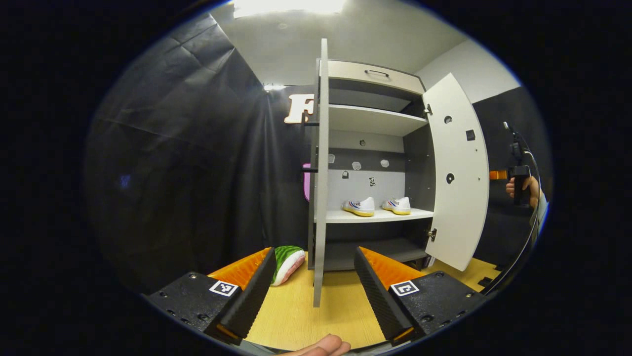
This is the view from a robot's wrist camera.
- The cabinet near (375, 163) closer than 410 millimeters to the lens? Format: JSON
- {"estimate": false}
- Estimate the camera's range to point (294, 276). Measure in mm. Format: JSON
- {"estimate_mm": 543}
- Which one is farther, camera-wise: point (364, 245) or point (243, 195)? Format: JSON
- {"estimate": "point (243, 195)"}
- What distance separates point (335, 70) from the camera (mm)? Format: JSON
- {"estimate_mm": 502}
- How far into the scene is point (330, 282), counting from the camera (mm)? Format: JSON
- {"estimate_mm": 495}
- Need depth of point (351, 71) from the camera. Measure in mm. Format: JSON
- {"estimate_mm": 503}
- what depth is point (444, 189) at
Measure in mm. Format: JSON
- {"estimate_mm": 424}
